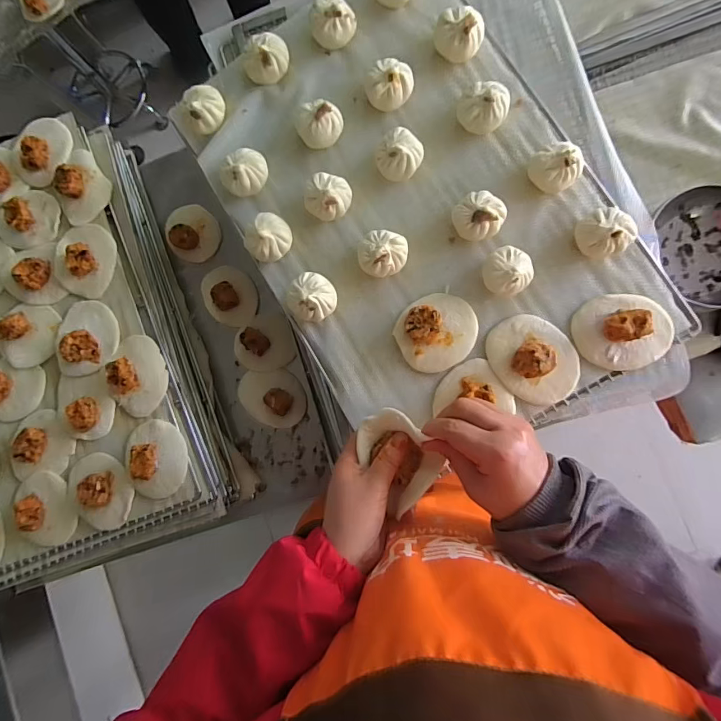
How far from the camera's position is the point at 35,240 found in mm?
587

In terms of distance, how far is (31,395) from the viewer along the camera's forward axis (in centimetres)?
59.2

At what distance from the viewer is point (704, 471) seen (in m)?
1.381

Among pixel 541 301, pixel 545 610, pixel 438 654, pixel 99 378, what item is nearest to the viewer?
pixel 438 654

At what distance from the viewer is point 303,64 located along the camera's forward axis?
539 mm

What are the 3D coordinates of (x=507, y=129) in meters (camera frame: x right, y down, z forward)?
(0.176, -0.281, 0.524)

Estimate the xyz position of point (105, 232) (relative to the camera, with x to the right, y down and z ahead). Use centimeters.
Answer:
(-36.8, -18.4, 59.0)

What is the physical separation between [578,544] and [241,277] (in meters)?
0.566

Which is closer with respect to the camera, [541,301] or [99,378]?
[541,301]

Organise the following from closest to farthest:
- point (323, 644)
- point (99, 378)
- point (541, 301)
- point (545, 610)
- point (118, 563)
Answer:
point (545, 610)
point (323, 644)
point (541, 301)
point (99, 378)
point (118, 563)

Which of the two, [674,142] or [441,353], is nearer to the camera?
[441,353]

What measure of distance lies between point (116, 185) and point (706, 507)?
70.03 inches

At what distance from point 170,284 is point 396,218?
369mm

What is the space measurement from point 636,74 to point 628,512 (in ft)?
1.931

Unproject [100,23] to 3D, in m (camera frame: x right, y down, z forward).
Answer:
(-0.869, -1.123, 1.347)

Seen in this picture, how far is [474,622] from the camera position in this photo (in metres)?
0.264

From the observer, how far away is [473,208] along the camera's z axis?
483 millimetres

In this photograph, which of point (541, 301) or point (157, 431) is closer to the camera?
point (541, 301)

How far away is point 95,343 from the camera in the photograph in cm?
57.4

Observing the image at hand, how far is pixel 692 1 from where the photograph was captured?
0.592 metres

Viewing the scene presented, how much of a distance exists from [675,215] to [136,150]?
62.77 inches

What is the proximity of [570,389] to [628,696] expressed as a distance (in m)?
0.325

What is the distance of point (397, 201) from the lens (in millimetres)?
529
